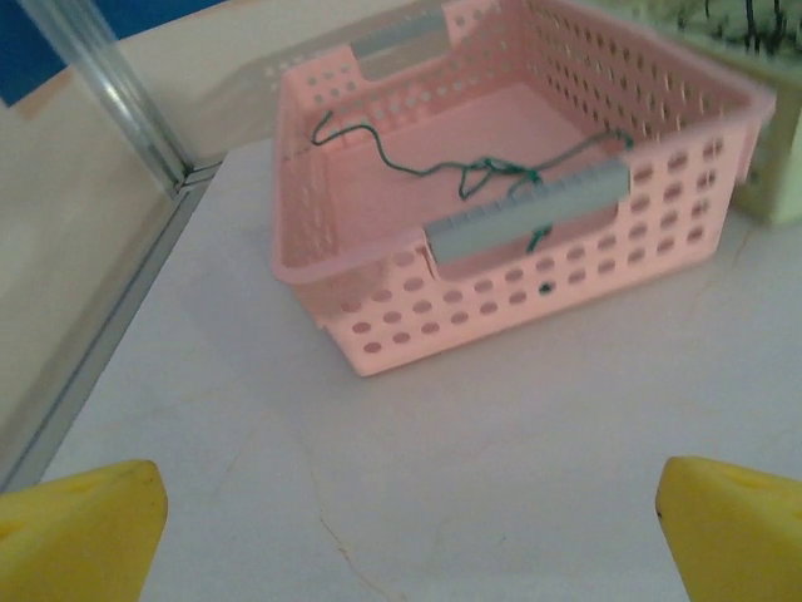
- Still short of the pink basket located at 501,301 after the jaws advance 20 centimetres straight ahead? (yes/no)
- no
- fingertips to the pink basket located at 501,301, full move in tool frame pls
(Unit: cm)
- right by 4.4 centimetres, down by 2.8 centimetres and forward by 13.8 centimetres
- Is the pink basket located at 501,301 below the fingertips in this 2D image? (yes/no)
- no
